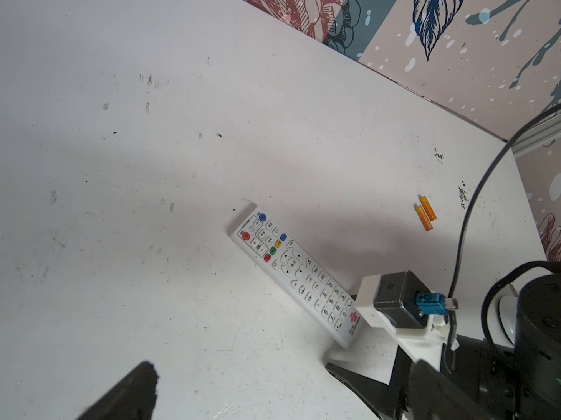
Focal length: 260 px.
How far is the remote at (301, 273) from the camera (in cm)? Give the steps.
Physical size ≈ 4.9 cm
Opposite edges: (285, 290), (314, 260)
Size in the image = √((314 - 285)² + (290 - 260)²) = 42 px
Depth = focal length · physical size / size in the image = 260 · 4.9 / 42 = 30.3 cm
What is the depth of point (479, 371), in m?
0.209
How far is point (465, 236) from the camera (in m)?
0.478
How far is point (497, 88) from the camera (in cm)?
61.1
